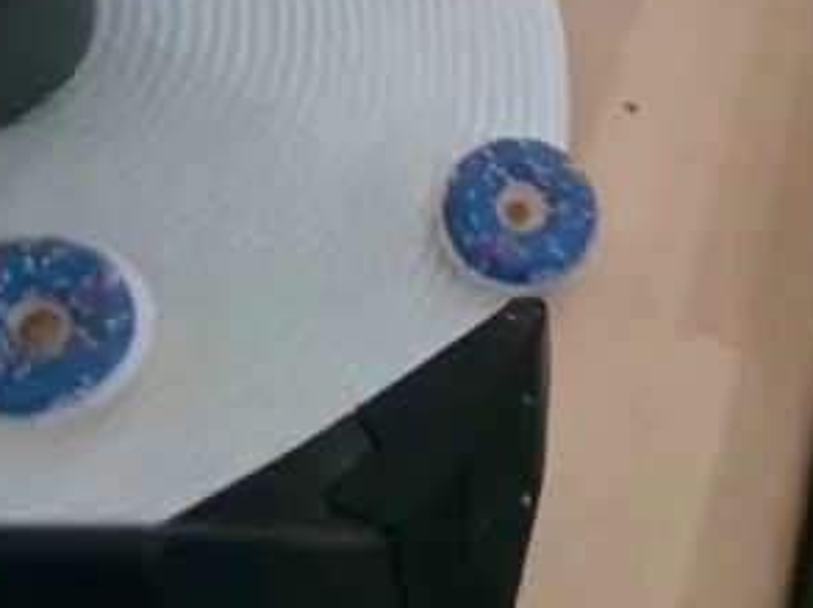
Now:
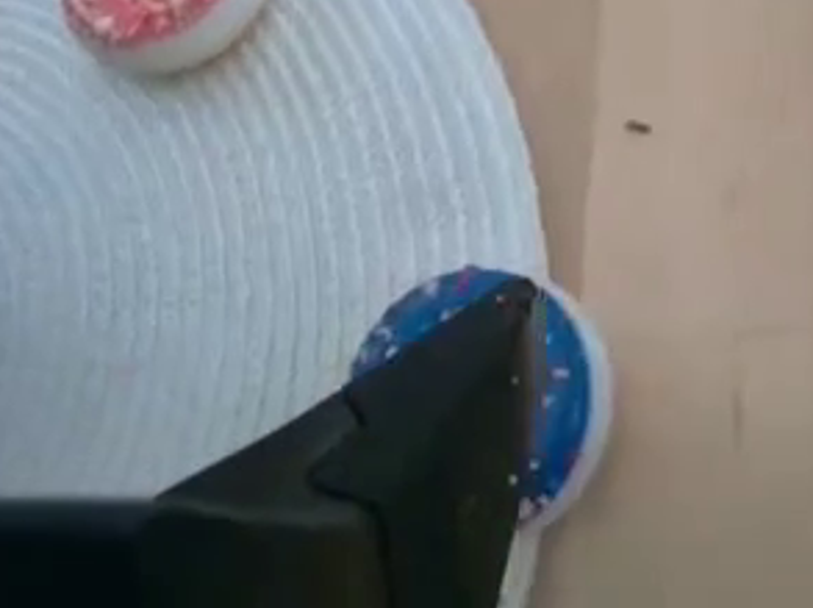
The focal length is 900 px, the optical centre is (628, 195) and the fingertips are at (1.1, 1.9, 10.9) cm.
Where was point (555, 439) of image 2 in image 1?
[568, 242]
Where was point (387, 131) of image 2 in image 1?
[483, 38]
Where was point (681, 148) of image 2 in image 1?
[650, 130]
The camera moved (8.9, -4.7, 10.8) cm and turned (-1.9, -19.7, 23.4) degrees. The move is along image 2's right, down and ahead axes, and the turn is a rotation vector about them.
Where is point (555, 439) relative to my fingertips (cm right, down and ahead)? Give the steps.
Same point in image 1: (568, 242)
Lens distortion: small
Without the rotation = (568, 242) rotated by (1.9, 19.7, -23.4) degrees = (894, 170)
Disparity in x = 894 - 555 = 339 px
Pixels from centre = 894 - 628 = 266 px
Depth = (focal length * move right - pixels from centre * move ahead) / disparity = (900 * 8.9 - 266 * 10.8) / 339 = (8010 - 2872.8) / 339 = 5137.2 / 339 = 15.2 cm
Right of the camera = (x - centre x) * depth / focal length = (555 - 628) * 15.2 / 900 = -1.2 cm
Down from the camera = (y - centre y) * depth / focal length = (439 - 195) * 15.2 / 900 = 4.1 cm
Offset = (right, down, depth) - fingertips = (-1.2, 4.1, 15.2) - (1.1, 1.9, 10.9) = (-2.3, 2.2, 4.3) cm
Between the fingers? no
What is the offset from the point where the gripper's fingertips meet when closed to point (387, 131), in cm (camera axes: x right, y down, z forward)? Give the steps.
Same point in image 1: (483, 38)
Lens distortion: small
Without the rotation = (483, 38) rotated by (1.9, 19.7, -23.4) degrees = (730, 17)
Disparity in x = 730 - 387 = 343 px
Pixels from centre = 730 - 628 = 102 px
Depth = (focal length * move right - pixels from centre * move ahead) / disparity = (900 * 8.9 - 102 * 10.8) / 343 = (8010 - 1101.6) / 343 = 6908.4 / 343 = 20.1 cm
Right of the camera = (x - centre x) * depth / focal length = (387 - 628) * 20.1 / 900 = -5.4 cm
Down from the camera = (y - centre y) * depth / focal length = (131 - 195) * 20.1 / 900 = -1.4 cm
Offset = (right, down, depth) - fingertips = (-5.4, -1.4, 20.1) - (1.1, 1.9, 10.9) = (-6.5, -3.3, 9.2) cm
Between the fingers? no
